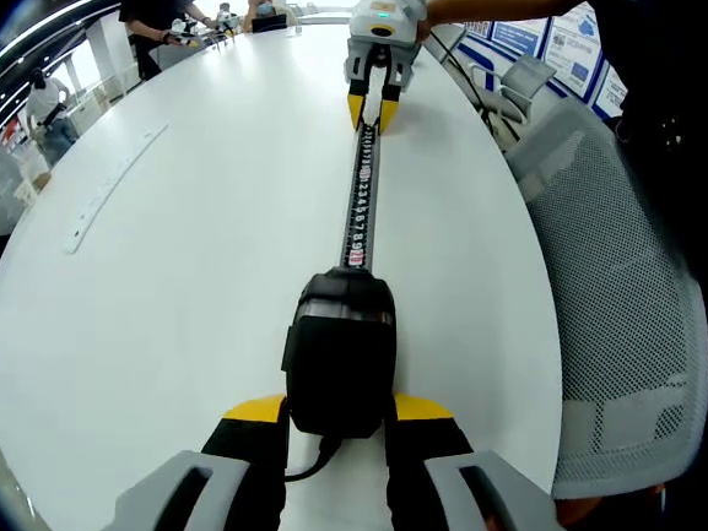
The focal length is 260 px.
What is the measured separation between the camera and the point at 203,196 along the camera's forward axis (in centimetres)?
25.1

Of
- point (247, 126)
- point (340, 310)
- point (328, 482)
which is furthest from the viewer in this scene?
point (247, 126)

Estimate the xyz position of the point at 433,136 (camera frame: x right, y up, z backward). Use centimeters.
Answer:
(11.9, 19.1, -33.8)

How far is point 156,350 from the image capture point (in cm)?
16.3

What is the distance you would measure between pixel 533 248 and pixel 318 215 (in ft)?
0.79

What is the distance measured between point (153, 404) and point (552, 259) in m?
0.46

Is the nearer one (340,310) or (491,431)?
(340,310)

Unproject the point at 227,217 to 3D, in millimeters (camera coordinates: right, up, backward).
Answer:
(-127, 49, -236)

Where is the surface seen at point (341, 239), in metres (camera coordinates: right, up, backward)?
(-0.011, 0.023, -0.230)

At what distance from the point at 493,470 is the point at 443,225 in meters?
0.23

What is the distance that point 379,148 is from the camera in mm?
301

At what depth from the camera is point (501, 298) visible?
8.36 inches

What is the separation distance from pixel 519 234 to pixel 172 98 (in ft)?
2.64

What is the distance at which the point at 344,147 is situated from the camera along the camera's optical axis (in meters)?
0.30

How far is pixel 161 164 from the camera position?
288mm

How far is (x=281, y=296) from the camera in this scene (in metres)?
0.20

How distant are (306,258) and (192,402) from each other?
15.3cm

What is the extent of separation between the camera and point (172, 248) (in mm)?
214

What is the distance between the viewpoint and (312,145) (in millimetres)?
304

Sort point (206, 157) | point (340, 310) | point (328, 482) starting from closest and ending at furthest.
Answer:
1. point (340, 310)
2. point (328, 482)
3. point (206, 157)

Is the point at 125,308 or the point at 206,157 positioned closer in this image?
the point at 125,308

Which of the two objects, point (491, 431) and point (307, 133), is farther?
point (307, 133)

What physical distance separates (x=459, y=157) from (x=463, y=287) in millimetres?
201
